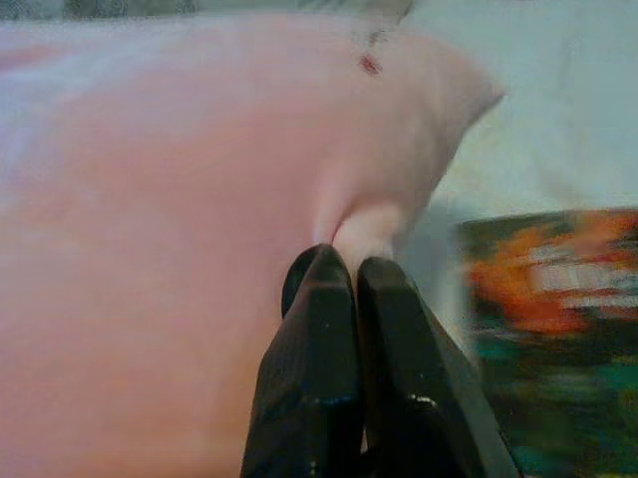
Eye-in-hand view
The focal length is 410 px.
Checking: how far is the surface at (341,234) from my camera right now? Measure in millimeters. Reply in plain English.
110 millimetres or so.
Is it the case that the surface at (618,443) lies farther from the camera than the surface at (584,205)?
no
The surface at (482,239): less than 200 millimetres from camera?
no
